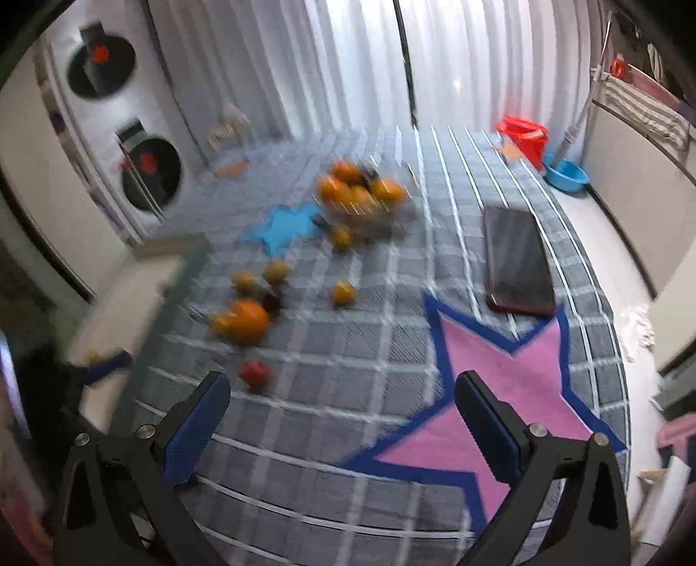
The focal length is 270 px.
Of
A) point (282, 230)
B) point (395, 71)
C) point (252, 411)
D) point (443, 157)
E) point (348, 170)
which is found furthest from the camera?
point (395, 71)

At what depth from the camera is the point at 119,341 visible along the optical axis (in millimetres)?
275

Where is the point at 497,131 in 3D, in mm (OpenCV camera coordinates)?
(915, -966, 1140)

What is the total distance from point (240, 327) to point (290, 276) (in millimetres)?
85

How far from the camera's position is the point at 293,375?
0.706 feet

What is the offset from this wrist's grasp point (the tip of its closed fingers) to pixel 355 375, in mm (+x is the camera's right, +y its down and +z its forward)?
(11, 25, 76)

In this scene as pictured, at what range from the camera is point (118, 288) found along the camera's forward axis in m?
0.354

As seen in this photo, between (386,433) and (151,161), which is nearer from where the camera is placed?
(386,433)

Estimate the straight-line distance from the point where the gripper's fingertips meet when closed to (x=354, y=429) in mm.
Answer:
78

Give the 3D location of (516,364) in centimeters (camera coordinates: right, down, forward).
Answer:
(14.0, 5.4, 17.6)

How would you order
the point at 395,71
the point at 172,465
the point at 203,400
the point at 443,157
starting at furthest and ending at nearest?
1. the point at 395,71
2. the point at 443,157
3. the point at 203,400
4. the point at 172,465

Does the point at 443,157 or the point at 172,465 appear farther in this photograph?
the point at 443,157

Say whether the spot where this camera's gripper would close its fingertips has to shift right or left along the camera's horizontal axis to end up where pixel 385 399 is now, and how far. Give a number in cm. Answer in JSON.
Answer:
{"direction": "right", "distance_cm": 3.3}

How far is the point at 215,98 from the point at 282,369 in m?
1.956

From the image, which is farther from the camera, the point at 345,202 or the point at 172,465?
the point at 345,202

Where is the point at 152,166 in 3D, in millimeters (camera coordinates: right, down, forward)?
(-1113, -774, 1154)

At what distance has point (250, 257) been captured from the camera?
0.322m

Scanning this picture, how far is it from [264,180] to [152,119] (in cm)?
143.4

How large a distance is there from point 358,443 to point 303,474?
0.155 ft

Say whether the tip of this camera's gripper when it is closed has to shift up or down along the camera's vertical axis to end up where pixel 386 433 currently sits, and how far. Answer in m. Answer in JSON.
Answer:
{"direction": "down", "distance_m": 0.061}

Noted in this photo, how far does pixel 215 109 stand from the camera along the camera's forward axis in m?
1.378

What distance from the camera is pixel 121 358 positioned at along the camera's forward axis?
177mm

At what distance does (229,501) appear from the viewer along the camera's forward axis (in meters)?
0.151

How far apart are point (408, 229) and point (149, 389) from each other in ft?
1.135

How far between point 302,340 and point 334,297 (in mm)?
48

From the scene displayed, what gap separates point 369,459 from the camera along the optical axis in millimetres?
163

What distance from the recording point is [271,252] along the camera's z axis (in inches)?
12.54
